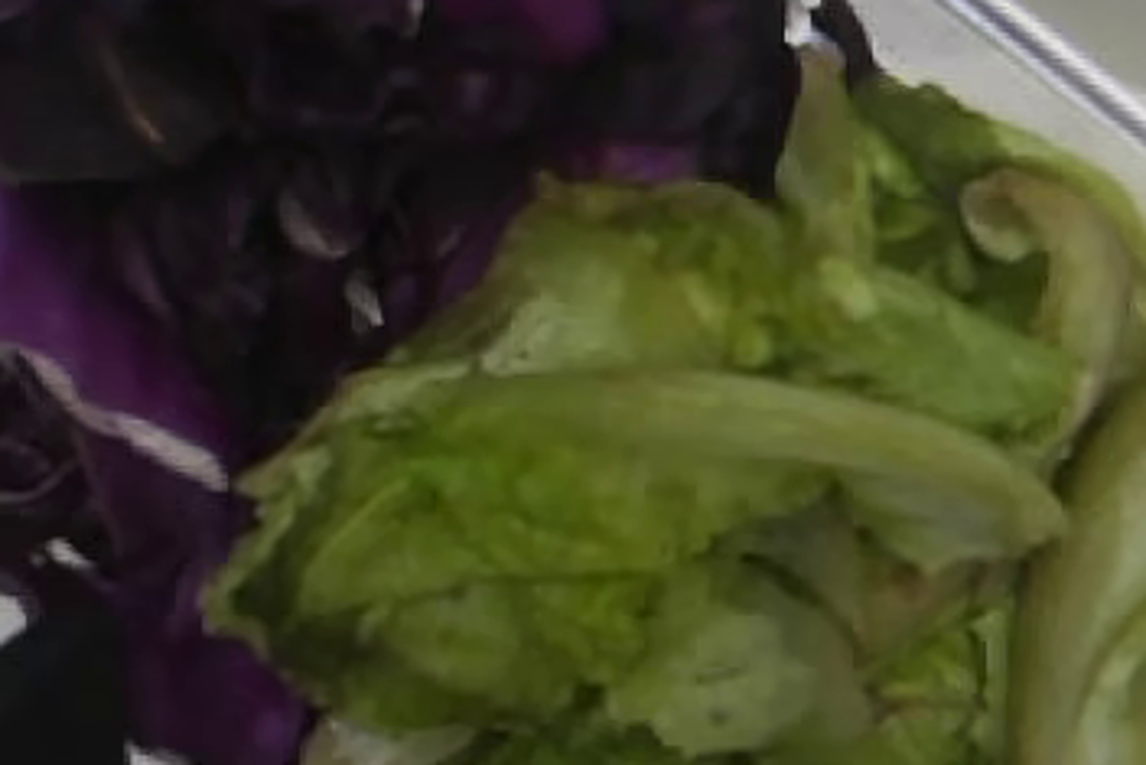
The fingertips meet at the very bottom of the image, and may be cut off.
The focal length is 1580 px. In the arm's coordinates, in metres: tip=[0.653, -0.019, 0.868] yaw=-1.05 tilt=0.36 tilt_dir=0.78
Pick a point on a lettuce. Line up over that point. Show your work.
Lettuce: pixel (776, 584)
Where the gripper would land: (696, 585)
Gap right in the image ≈ 0.009 m
Gap up in the image ≈ -0.001 m
Image right, in the arm's axes = (cos(yaw), sin(yaw)) = (cos(-1.05), sin(-1.05)) = (0.498, -0.867)
Image up, in the arm's axes = (-sin(yaw), cos(yaw)) = (0.867, 0.498)
Move = gap right × image right + gap up × image up = 0.009 × (0.498, -0.867) + (-0.001) × (0.867, 0.498) = (0.004, -0.008) m
New position = tip + move = (0.653, -0.019) + (0.004, -0.008) = (0.657, -0.027) m
Length of the move = √(0.004² + (-0.008)²) = 0.009 m
Lined up to begin with (within 0.02 m)? 0.009 < 0.02, so yes
